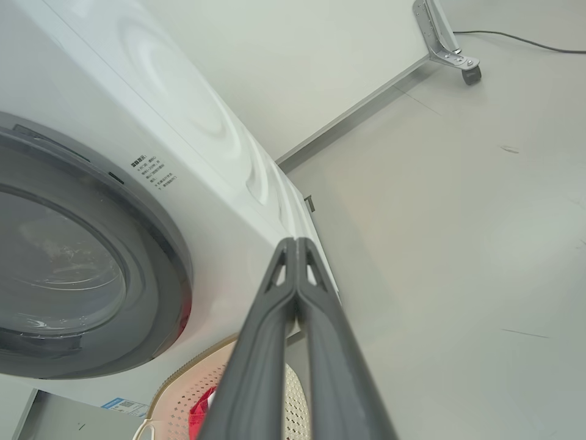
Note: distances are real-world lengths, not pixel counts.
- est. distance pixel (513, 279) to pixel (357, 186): 44.1 cm
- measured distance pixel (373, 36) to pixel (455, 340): 79.5 cm
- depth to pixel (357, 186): 82.0 cm
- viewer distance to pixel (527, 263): 45.9 cm
